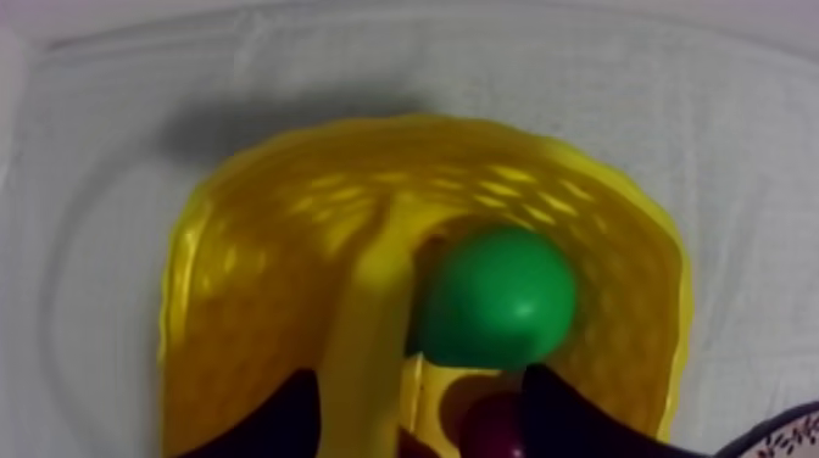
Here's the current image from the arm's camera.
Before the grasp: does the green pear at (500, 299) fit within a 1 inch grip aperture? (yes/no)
No.

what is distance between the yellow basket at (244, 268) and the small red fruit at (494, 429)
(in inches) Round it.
6

